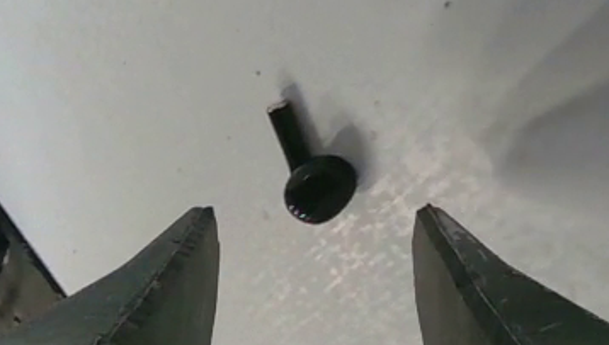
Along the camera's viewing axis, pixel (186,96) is 8.2 inches out.
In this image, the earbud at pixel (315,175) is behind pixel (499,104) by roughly 1.3 inches.
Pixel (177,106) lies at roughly 8.4 inches from the camera.
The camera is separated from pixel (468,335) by 3.6 inches.
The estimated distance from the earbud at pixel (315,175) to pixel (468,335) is 3.4 inches.
